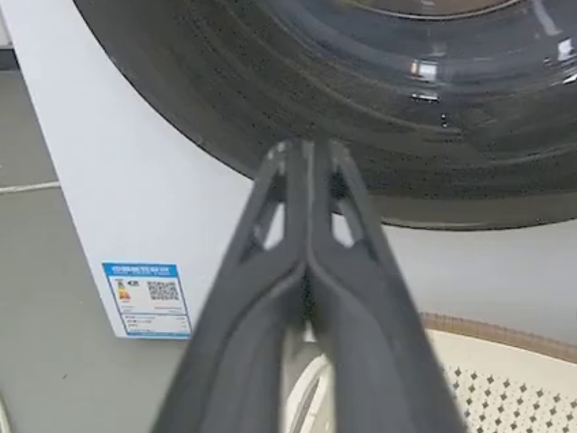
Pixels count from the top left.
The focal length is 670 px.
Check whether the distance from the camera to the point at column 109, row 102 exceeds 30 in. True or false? false
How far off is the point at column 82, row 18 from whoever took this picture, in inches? Roughly 17.2 in from the viewpoint.
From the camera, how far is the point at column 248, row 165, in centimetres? Roughly 46.8 cm from the viewpoint.
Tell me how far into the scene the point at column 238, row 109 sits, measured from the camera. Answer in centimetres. Depth: 44.4 cm.
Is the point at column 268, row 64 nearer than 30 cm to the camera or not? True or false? false
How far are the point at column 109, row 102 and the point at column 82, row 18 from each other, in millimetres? Approximately 71 mm.
